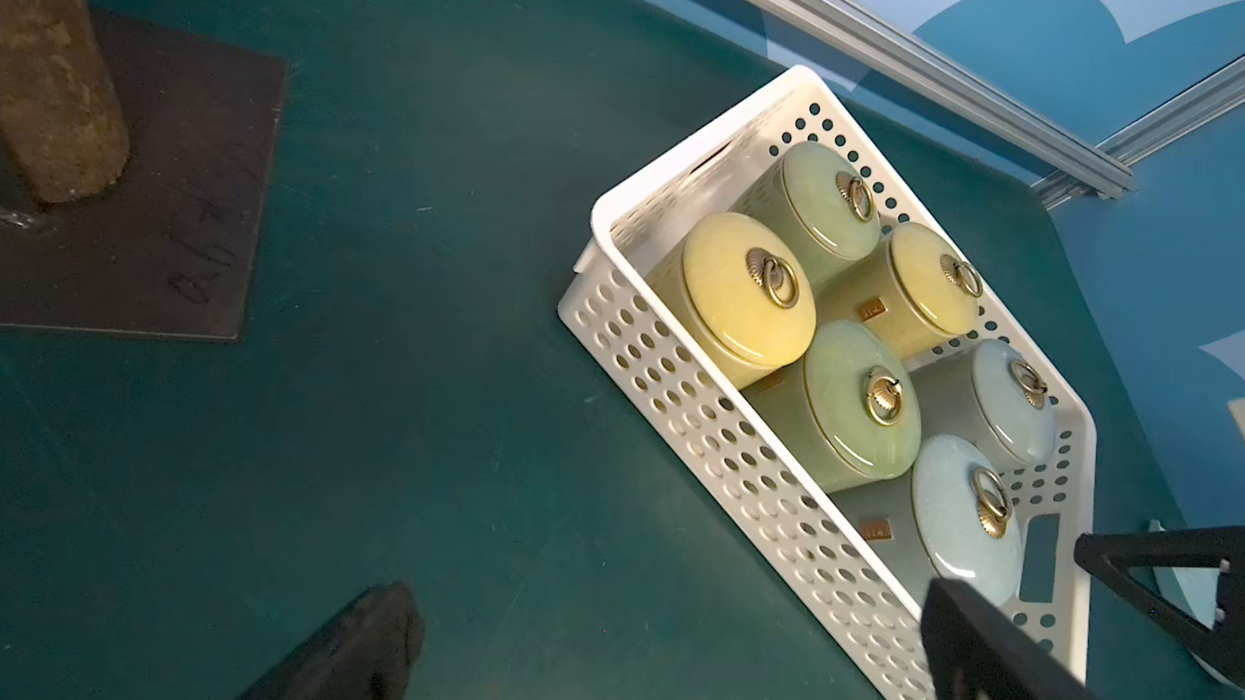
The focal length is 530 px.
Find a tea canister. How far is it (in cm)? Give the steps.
Location: (810, 200)
Edges: (772, 166), (862, 257)
Size in the image = √((862 - 772)² + (257 - 166)²) = 128 px
Actual size ≈ 7.1 cm
Distance = focal length × actual size / size in the image = 530 × 7.1 / 128 = 29.4 cm
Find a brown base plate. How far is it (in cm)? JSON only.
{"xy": [136, 262], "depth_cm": 19.9}
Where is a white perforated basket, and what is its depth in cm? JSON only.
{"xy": [831, 556], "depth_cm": 25.5}
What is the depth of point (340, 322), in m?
0.231
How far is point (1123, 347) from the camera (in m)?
0.683
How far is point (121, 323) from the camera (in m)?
0.191
